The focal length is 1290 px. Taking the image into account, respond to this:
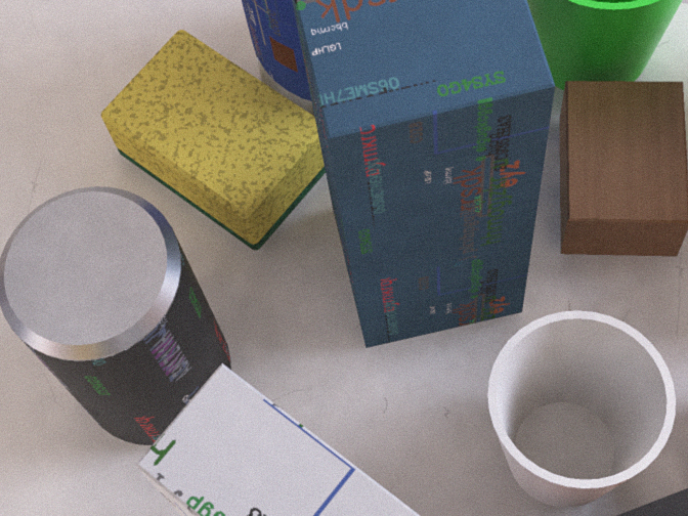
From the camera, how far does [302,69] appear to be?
53.7 centimetres

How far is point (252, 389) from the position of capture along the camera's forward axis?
36.4 centimetres

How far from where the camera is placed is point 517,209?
0.458m

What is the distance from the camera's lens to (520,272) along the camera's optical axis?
1.687ft

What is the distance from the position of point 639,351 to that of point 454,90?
143 mm

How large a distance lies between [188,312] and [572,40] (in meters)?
0.205

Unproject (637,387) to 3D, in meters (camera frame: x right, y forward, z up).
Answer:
(0.110, 0.488, -0.049)

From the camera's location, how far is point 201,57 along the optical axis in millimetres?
577

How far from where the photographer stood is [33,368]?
22.24 inches

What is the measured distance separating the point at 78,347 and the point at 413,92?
146 mm

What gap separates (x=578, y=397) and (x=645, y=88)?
5.35 inches

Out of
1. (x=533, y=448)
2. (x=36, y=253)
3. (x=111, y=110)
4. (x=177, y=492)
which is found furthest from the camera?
(x=111, y=110)

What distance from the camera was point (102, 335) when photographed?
17.20 inches

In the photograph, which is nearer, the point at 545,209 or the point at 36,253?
the point at 36,253

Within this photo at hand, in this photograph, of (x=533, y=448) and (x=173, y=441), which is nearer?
(x=173, y=441)

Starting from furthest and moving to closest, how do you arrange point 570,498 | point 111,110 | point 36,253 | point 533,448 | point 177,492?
point 111,110 → point 533,448 → point 570,498 → point 36,253 → point 177,492

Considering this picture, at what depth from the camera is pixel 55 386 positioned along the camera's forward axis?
0.561 meters

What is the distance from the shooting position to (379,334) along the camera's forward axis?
544mm

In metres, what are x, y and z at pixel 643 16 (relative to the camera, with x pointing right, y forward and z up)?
(0.120, 0.521, 0.097)

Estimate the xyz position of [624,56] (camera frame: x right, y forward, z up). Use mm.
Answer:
(120, 557, 86)

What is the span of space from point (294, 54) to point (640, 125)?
14.9 centimetres

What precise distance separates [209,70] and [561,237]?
0.172 metres
